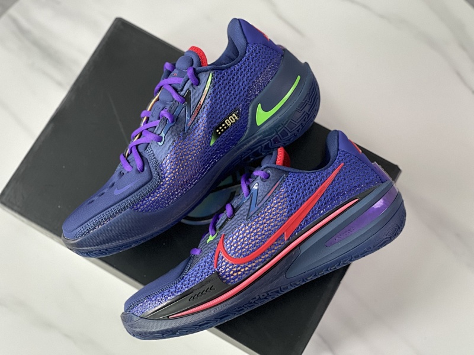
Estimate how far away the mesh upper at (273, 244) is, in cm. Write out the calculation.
Endpoints: (124, 308), (391, 181)
True size ≈ 29.9 cm
Size in the image = √((391 − 124)² + (308 − 181)²) = 296 px
Focal length ≈ 880 px
Depth = focal length × true size / size in the image = 880 × 29.9 / 296 = 88.9 cm
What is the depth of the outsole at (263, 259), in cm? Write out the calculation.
Endpoints: (121, 318), (395, 188)
True size ≈ 30.3 cm
Size in the image = √((395 − 121)² + (318 − 188)²) = 303 px
Depth = focal length × true size / size in the image = 880 × 30.3 / 303 = 88.0 cm
